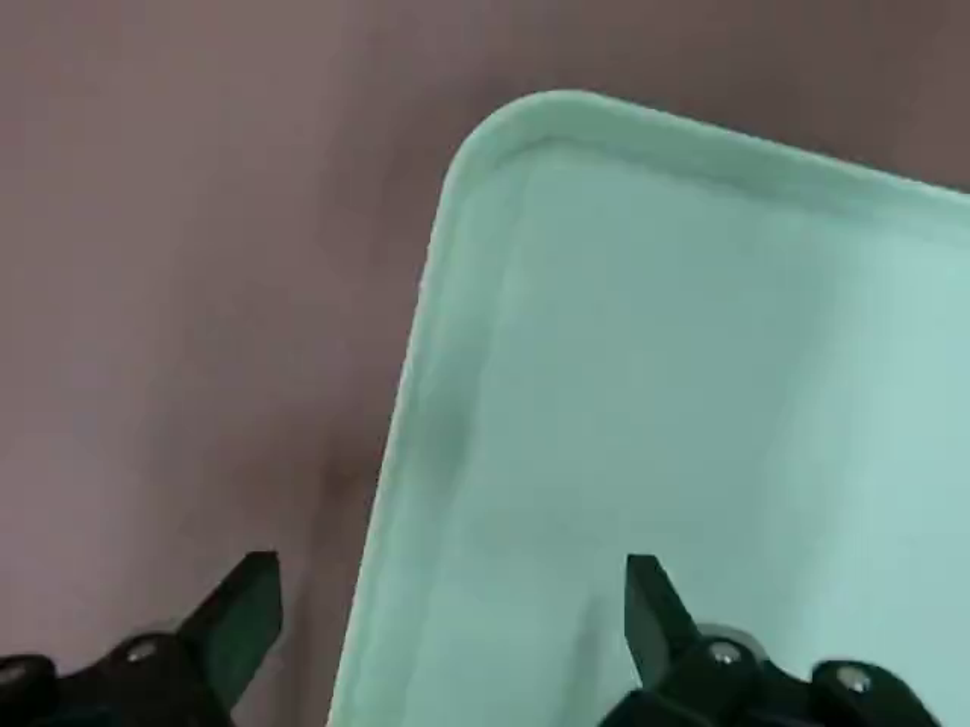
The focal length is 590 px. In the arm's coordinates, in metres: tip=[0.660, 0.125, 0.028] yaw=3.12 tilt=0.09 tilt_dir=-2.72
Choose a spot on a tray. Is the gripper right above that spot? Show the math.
Tray: at (684, 394)
Where the gripper would land: (455, 527)
Offset right in the image: about 0.072 m
Offset up in the image: about 0.041 m
Image right, in the arm's axes = (cos(yaw), sin(yaw)) = (cos(3.12), sin(3.12)) = (-1.000, 0.022)
Image up, in the arm's axes = (-sin(yaw), cos(yaw)) = (-0.022, -1.000)
Move = offset right * image right + offset up * image up = 0.072 * (-1.000, 0.022) + 0.041 * (-0.022, -1.000) = (-0.073, -0.039) m
Goal = tip + move = (0.660, 0.125) + (-0.073, -0.039) = (0.587, 0.086) m
Length of the move = sqrt((-0.073)^2 + (-0.039)^2) = 0.083 m
Lined up (within 0.02 m)? 0.083 >= 0.02, so no
